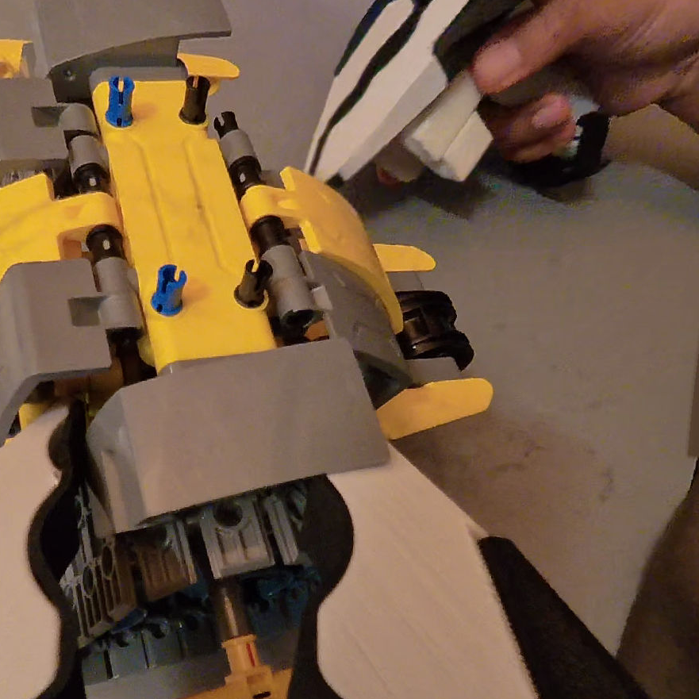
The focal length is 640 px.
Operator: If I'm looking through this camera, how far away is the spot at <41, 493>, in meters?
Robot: About 0.090 m.
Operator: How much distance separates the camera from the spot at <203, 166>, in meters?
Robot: About 0.138 m.
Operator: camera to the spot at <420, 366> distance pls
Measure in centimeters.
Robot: About 20.0 cm.
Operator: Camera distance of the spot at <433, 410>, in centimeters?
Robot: About 19.4 cm.
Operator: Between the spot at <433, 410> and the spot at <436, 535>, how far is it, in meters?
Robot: About 0.098 m.
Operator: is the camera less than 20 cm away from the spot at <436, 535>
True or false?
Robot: True.
